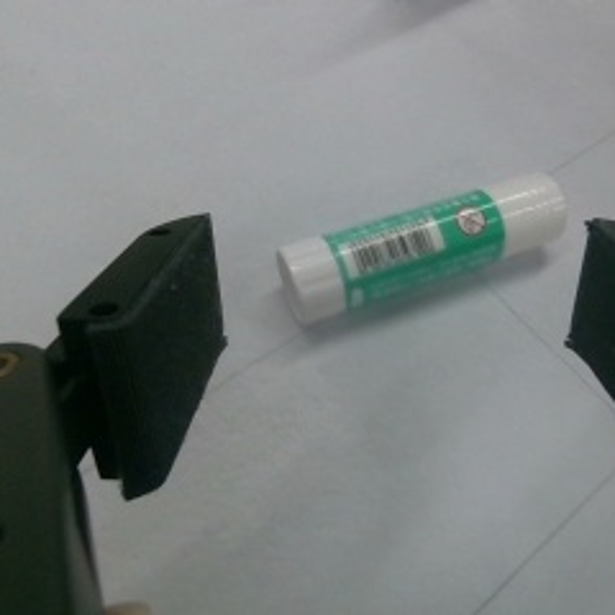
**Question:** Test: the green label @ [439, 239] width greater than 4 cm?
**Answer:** No.

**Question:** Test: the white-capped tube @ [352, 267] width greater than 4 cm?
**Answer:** No.

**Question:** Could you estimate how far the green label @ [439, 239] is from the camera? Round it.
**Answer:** 0.17 m.

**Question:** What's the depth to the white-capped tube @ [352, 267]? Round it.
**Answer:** 0.17 m.

